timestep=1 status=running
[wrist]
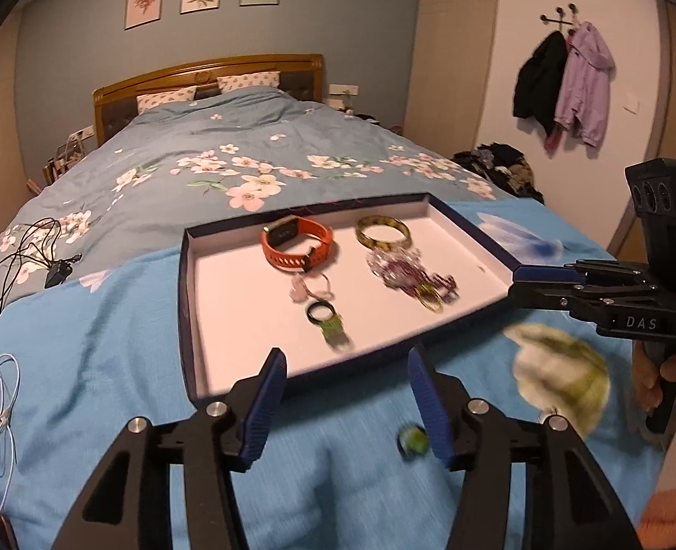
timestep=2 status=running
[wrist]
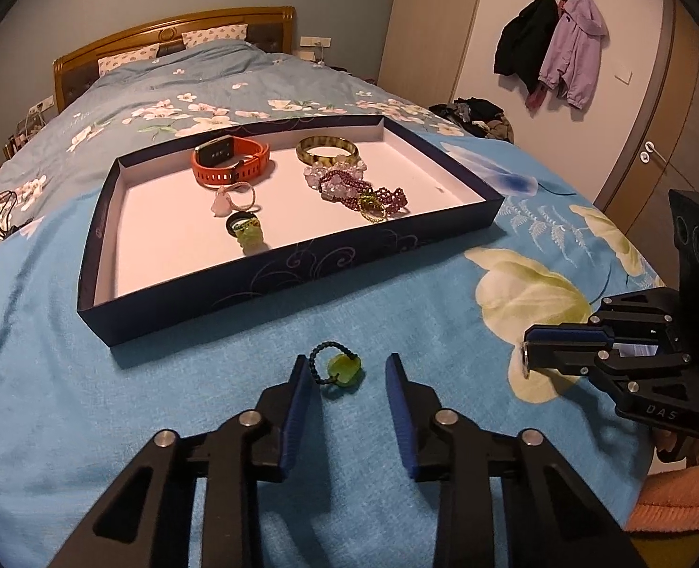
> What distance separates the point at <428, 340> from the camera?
approximately 14.9 cm
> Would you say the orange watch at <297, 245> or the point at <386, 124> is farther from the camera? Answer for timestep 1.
the point at <386, 124>
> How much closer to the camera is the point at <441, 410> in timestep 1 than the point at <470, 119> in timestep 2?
127.6 cm
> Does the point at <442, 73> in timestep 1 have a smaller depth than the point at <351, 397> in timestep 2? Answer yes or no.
no
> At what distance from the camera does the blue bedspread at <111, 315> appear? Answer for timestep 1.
approximately 19.3 cm
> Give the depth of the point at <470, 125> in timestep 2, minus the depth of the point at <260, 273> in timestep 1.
108.6 cm
